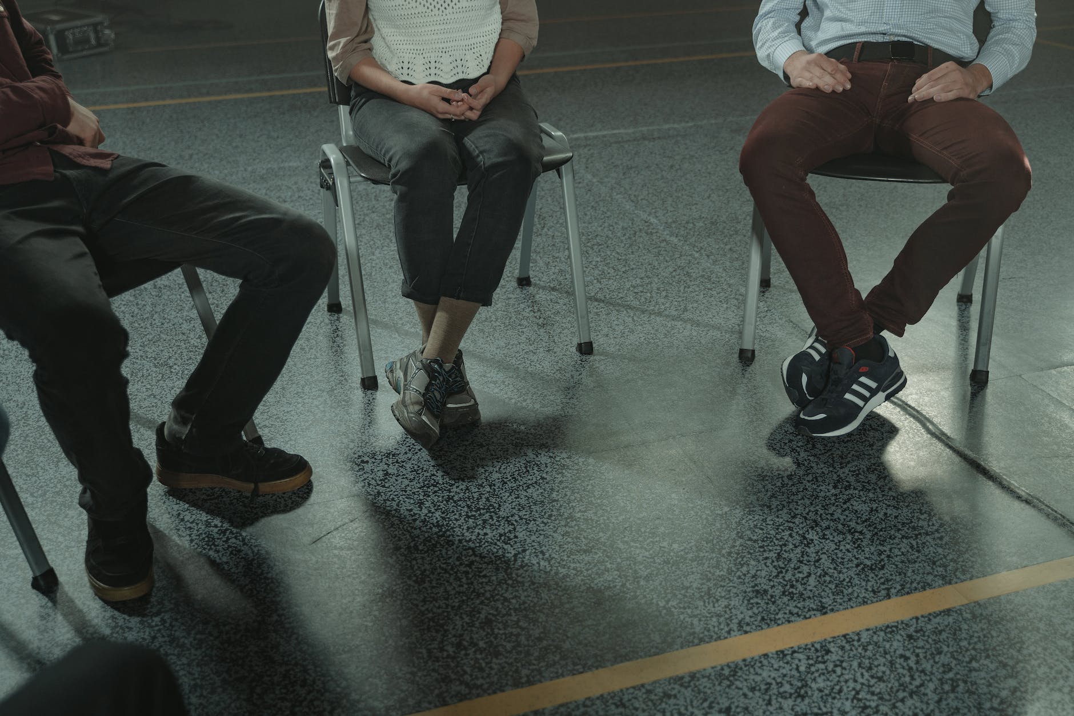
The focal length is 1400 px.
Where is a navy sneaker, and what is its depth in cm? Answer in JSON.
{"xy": [850, 392], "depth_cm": 270.2}
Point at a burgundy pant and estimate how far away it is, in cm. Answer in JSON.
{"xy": [896, 134], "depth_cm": 281.2}
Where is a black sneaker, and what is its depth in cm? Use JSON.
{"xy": [232, 468], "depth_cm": 251.7}
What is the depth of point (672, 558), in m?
2.40
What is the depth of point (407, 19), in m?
2.83
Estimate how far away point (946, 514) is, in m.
2.50
